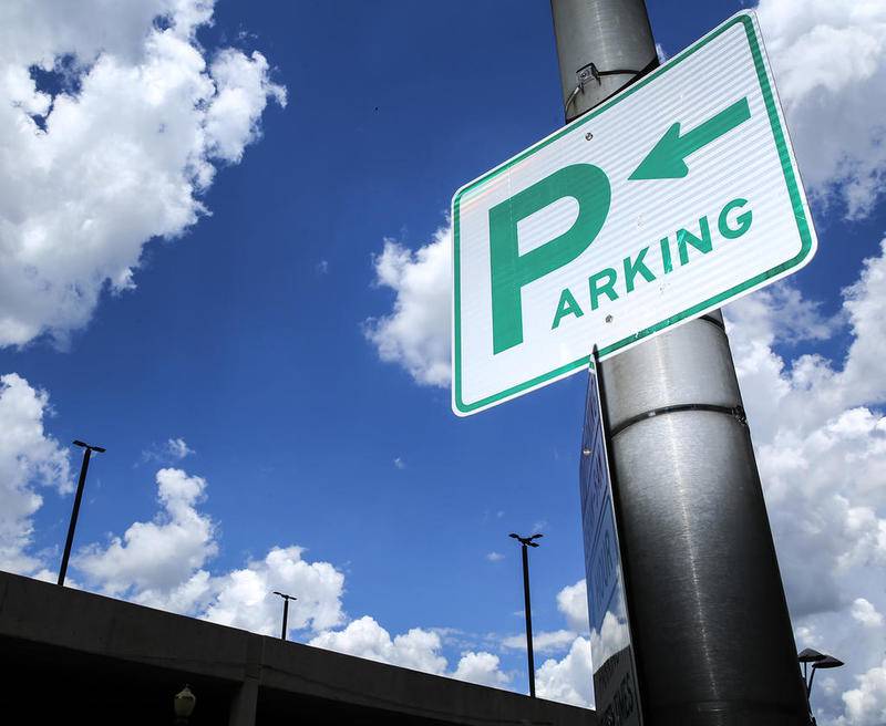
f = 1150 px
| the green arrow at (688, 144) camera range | 91.2in |
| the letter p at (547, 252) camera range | 97.5in |
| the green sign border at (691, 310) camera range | 84.4in |
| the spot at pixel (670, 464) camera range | 82.2in |
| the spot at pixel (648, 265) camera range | 88.7in |
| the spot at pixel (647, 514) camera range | 81.2in |
